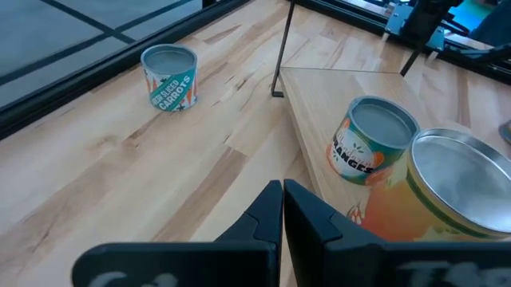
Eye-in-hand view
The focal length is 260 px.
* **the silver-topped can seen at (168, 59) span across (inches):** 2.3
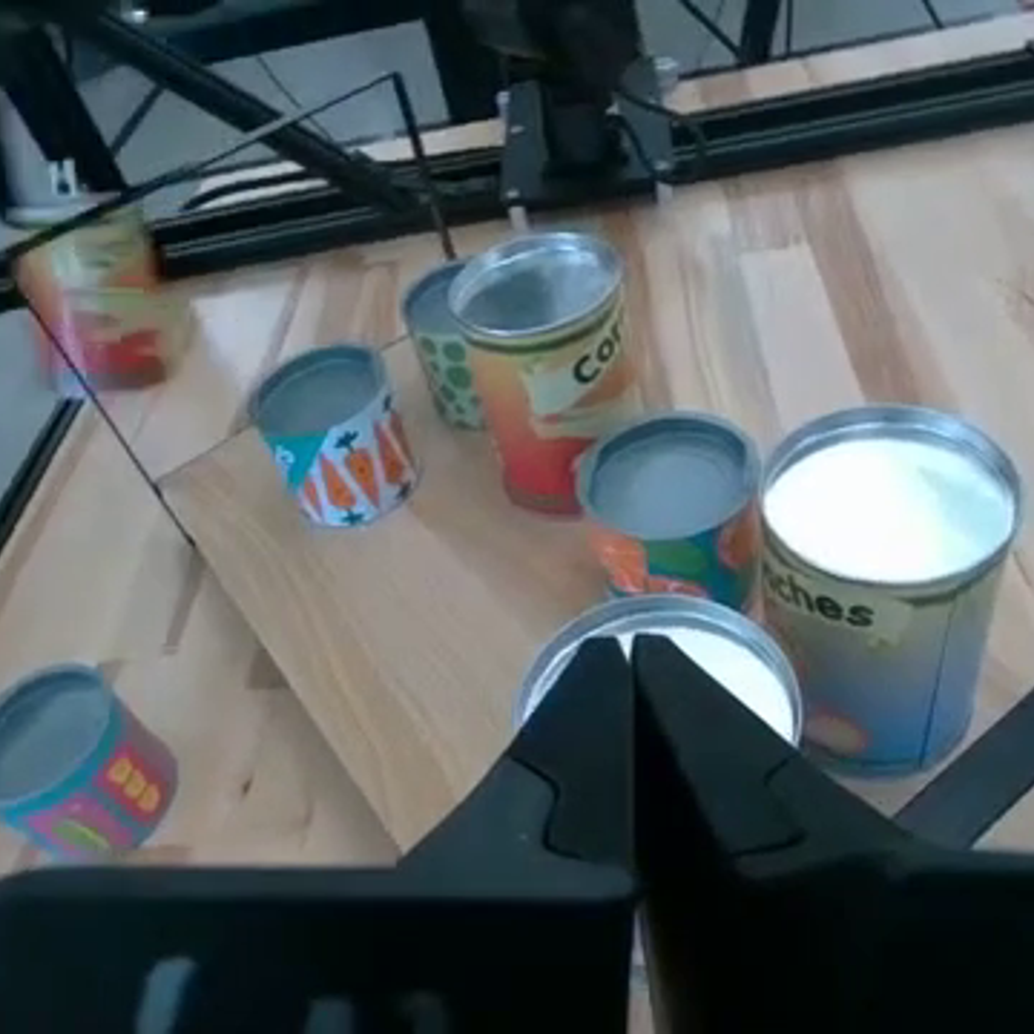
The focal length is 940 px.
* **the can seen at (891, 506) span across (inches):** 2.3
